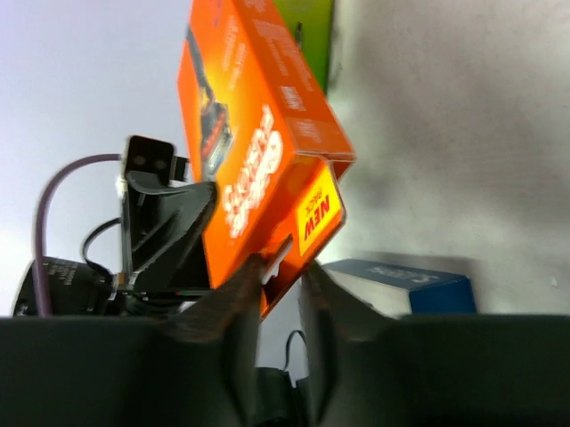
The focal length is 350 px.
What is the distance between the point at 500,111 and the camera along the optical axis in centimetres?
13.5

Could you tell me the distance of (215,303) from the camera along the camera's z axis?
3.61 inches

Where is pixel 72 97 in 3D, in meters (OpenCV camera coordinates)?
(-0.400, -0.219, 0.659)

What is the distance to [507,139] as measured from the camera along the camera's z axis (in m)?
0.134

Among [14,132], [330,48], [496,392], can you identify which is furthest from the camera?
[14,132]

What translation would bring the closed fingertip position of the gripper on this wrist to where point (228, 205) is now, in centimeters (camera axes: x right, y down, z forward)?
(-2.3, -2.2, 1.8)

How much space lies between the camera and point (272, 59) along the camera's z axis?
0.146 m

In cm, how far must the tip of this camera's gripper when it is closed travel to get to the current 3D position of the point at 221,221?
4.0

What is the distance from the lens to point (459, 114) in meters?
0.158

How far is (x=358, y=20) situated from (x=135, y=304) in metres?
0.260

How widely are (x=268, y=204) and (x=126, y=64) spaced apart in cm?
67.9

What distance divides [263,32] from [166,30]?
24.85 inches

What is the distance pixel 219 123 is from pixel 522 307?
16.1cm

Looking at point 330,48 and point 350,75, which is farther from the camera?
point 330,48

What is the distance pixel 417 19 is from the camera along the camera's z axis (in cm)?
17.6

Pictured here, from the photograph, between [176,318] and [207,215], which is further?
[207,215]

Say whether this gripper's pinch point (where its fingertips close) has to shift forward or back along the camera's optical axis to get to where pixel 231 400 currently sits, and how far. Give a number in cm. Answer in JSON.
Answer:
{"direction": "back", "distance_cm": 5.5}

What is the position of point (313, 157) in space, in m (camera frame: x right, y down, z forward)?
(0.010, -0.018, 0.117)

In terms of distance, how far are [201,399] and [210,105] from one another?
6.47 inches

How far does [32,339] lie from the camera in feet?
0.107

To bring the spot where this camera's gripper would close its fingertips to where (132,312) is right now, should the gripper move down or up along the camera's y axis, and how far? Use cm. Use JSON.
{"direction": "down", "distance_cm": 5.9}

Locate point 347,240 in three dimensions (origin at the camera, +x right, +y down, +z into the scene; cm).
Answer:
(6.5, 2.9, 35.3)

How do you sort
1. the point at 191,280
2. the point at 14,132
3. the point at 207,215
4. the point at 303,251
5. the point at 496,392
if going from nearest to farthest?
the point at 496,392, the point at 303,251, the point at 207,215, the point at 191,280, the point at 14,132

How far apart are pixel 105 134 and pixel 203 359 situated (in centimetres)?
71.3

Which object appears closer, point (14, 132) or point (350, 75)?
point (350, 75)

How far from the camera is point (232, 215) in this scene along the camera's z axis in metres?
0.162

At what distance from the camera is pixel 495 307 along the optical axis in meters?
0.157
